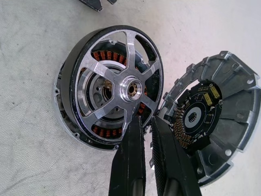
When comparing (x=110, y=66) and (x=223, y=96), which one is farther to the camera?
(x=110, y=66)

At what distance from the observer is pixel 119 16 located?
7.30 inches

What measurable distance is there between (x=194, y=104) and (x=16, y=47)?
0.483 feet

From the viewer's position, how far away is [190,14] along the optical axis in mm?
268

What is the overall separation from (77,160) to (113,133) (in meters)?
0.044

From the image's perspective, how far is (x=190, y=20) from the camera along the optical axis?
0.265 meters

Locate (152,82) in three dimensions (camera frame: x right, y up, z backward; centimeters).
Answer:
(2.3, 1.3, -15.8)

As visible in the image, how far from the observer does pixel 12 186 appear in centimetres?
11.8

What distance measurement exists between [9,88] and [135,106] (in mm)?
99

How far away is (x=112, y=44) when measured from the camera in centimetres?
13.3

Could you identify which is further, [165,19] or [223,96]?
[165,19]

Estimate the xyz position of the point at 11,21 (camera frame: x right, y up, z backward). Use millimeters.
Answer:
(-95, 60, -130)

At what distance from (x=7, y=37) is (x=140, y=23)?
14.0 centimetres

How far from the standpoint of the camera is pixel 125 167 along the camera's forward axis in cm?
6.2

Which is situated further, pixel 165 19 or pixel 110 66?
pixel 165 19

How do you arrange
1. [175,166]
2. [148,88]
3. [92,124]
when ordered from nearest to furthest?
[175,166]
[92,124]
[148,88]

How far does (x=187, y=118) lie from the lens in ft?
0.400

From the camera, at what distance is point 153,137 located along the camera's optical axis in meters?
0.084

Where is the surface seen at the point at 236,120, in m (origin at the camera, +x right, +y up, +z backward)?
(0.058, -0.013, -0.087)

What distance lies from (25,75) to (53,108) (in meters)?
0.035

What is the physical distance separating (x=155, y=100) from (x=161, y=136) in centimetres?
8.4

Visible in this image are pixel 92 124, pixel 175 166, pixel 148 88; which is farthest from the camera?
pixel 148 88

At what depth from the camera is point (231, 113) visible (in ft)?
0.298
